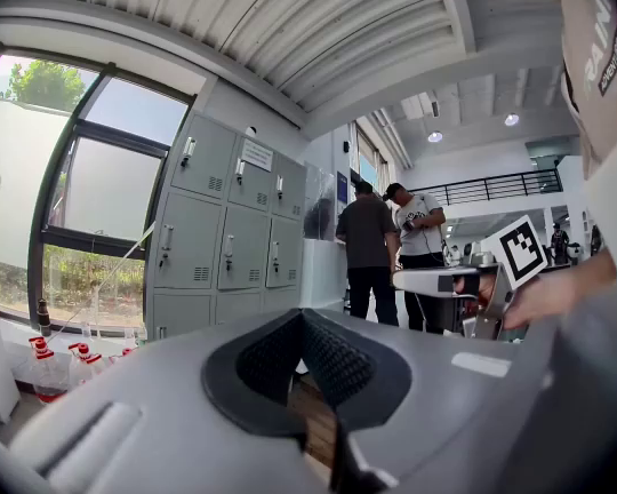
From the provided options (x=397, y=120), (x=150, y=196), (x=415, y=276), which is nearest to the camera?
(x=415, y=276)

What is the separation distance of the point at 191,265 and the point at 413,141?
7785 millimetres

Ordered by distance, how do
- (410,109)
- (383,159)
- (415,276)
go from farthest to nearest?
(383,159), (410,109), (415,276)

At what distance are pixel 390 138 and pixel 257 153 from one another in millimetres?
6293

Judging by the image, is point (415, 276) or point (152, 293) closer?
point (415, 276)

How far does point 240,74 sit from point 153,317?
201.6 centimetres

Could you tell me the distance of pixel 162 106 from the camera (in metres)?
0.979

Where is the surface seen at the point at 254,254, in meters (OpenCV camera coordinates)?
(-0.304, 0.045, 0.946)

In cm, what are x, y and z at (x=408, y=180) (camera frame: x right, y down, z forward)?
(412.6, -265.5, 617.6)

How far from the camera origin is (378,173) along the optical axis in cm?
563.0

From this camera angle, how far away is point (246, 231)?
0.908 meters

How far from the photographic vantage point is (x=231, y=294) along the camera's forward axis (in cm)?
84.4

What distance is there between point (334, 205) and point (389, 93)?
4.289ft

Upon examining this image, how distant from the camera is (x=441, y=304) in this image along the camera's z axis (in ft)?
0.653

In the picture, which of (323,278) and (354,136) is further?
(354,136)

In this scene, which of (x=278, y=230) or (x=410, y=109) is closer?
(x=278, y=230)

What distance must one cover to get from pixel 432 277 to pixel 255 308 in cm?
94.8

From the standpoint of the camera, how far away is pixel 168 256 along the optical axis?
61.8cm

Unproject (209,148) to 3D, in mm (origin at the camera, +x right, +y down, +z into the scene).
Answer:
(-512, -501, 724)

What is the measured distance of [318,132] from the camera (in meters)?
1.903

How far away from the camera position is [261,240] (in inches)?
38.58

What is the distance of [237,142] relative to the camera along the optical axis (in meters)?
0.838

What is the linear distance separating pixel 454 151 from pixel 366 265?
730.0cm
